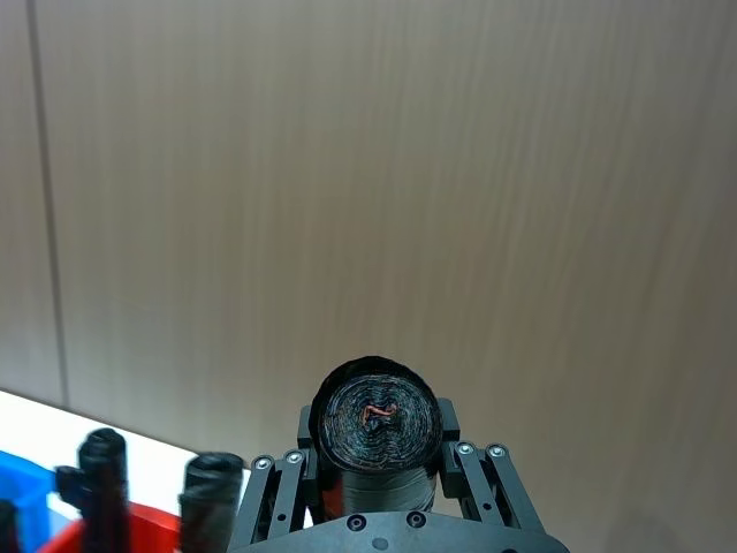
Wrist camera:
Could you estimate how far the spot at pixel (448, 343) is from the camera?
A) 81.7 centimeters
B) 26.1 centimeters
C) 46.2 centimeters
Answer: C)
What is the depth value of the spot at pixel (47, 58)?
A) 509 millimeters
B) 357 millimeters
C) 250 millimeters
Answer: A)
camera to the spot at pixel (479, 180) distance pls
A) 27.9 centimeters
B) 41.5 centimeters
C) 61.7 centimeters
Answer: B)
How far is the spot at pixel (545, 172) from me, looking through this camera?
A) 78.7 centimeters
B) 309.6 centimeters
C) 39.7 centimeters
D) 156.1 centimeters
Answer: C)
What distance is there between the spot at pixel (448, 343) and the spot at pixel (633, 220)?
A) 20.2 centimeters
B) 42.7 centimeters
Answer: A)
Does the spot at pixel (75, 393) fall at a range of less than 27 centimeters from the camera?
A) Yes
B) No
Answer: B)
